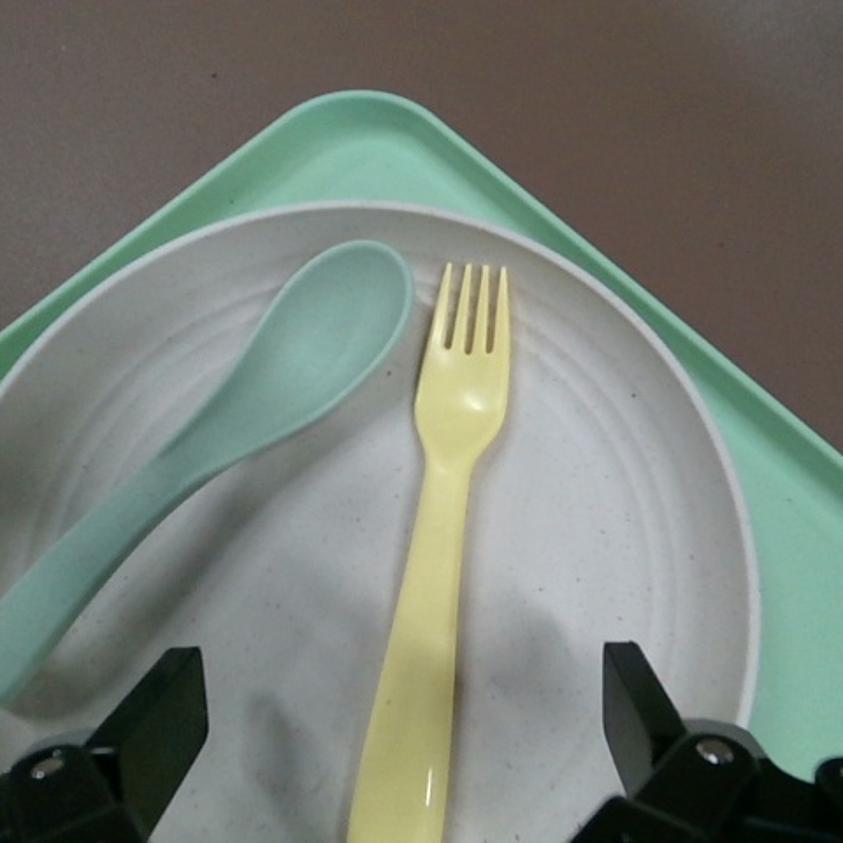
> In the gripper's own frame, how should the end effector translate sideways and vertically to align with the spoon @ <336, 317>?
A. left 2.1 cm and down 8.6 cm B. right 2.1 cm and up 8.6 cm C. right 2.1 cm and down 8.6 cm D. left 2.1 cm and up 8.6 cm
D
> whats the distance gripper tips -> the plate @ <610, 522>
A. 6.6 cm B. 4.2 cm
A
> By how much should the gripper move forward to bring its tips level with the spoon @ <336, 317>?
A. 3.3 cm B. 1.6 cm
A
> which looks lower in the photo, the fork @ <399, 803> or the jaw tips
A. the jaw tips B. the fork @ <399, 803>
B
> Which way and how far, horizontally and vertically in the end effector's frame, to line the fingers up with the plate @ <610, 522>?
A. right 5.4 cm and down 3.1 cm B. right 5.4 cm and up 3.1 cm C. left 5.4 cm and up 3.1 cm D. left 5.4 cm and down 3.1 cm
B
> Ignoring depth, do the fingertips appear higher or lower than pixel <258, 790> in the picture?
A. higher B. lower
A
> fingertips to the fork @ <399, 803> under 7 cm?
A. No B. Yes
B
